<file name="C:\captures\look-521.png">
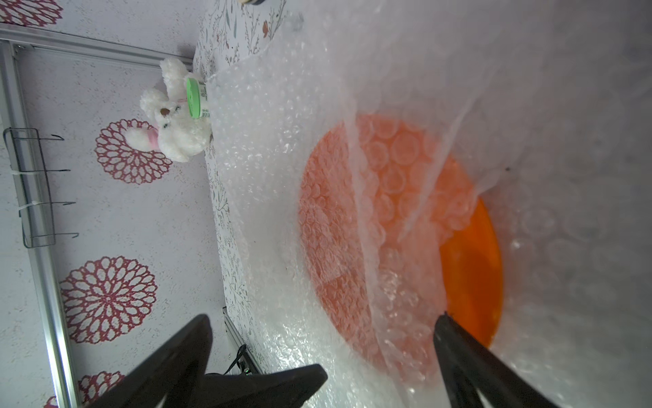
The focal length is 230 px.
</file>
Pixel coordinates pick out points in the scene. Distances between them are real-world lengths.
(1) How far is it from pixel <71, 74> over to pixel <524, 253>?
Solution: 0.905 meters
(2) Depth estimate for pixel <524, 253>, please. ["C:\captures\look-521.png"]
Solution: 0.099 meters
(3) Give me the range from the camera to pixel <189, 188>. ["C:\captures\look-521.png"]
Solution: 0.712 meters
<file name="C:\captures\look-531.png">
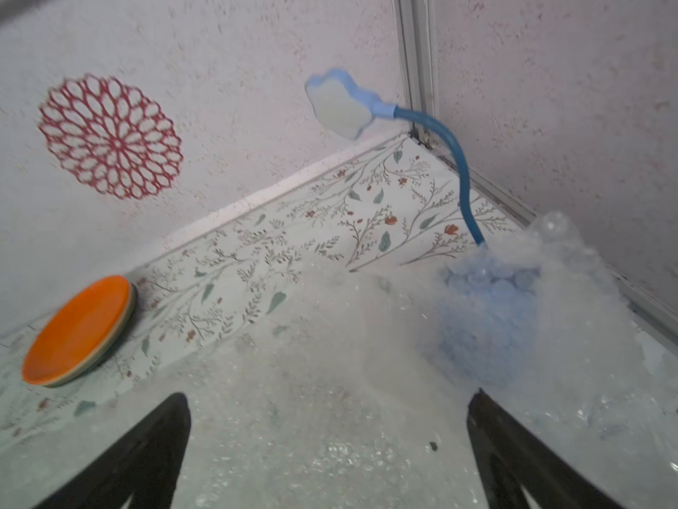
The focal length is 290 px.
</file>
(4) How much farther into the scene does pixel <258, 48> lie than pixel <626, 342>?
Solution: 0.174 meters
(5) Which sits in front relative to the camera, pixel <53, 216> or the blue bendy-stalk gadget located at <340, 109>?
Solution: The blue bendy-stalk gadget located at <340, 109>
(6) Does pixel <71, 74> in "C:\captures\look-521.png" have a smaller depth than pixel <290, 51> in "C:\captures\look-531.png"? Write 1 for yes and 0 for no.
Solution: 0
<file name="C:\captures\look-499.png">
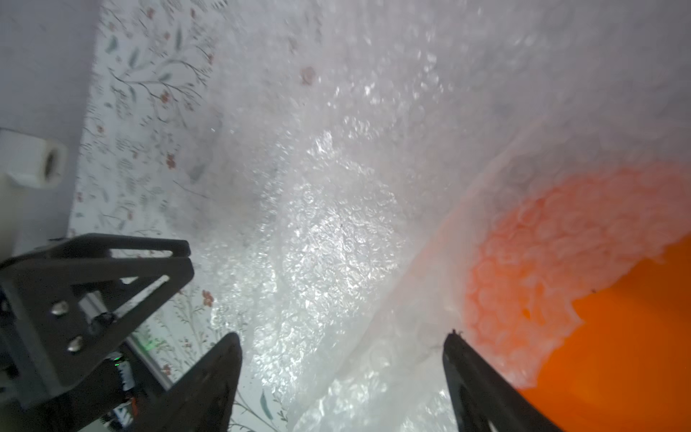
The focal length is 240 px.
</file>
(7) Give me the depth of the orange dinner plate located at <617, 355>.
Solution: 0.139 meters
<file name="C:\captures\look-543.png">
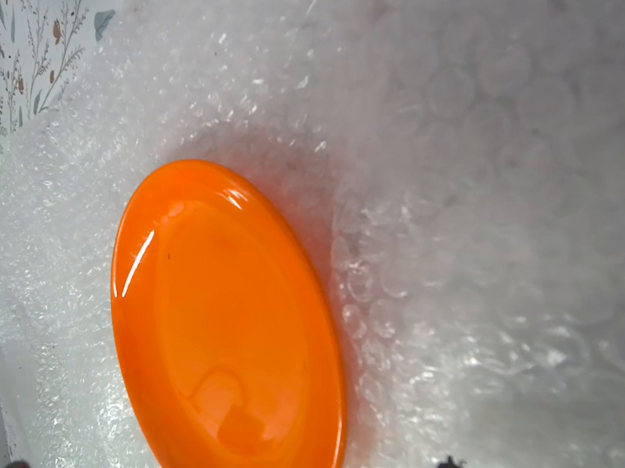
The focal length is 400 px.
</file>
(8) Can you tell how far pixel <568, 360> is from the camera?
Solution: 0.112 meters
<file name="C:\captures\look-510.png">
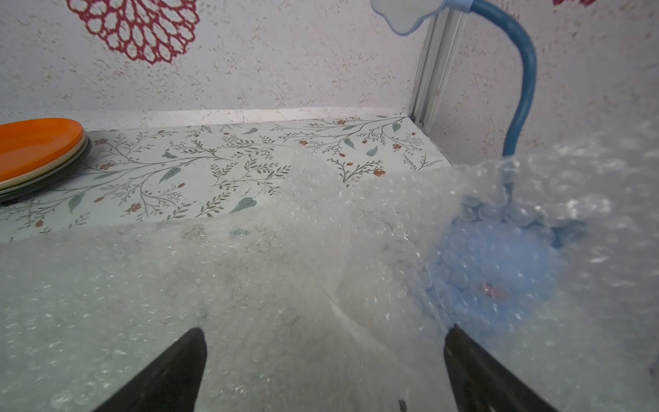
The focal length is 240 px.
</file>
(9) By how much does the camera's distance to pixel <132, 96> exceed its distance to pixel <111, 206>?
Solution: 0.138 meters
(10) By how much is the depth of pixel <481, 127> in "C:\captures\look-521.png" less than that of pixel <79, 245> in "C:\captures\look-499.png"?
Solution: 0.076 meters
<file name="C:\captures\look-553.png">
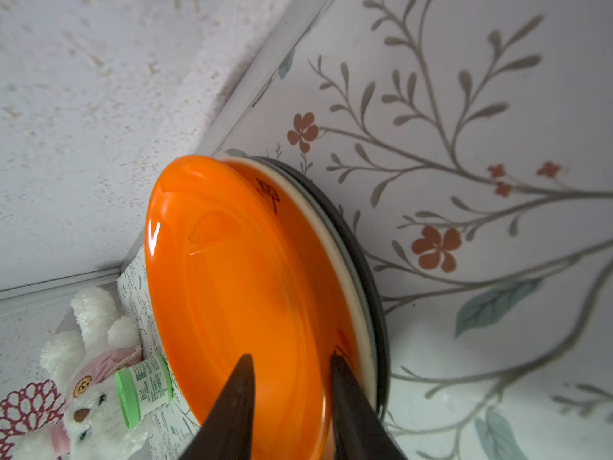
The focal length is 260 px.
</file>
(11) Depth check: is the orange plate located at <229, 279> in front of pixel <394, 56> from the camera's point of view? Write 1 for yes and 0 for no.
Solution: 0
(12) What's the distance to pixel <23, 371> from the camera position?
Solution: 0.466 meters
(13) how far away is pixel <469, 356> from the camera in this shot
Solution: 0.090 meters
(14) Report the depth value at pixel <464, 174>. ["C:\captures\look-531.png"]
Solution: 0.168 meters
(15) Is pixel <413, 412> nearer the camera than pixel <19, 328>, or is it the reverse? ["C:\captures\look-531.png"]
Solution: Pixel <413, 412>
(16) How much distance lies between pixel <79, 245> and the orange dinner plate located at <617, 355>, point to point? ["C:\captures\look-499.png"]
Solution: 0.364 meters
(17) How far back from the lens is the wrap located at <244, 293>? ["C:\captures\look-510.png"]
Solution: 0.197 meters
